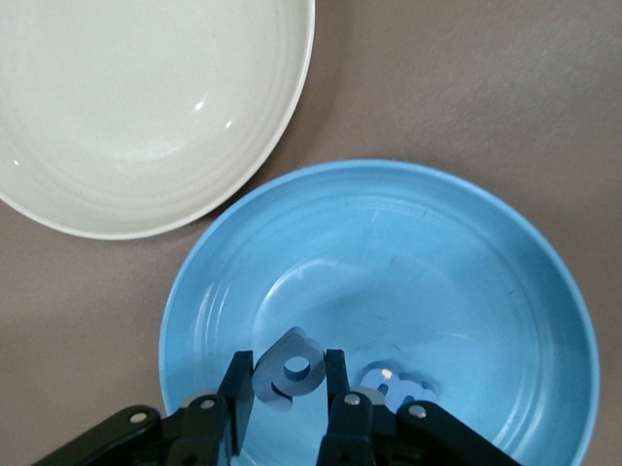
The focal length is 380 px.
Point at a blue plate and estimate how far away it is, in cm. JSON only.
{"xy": [400, 266], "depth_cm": 18.8}
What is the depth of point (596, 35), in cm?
16.8
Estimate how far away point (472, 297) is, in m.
0.184
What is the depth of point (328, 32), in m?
0.184
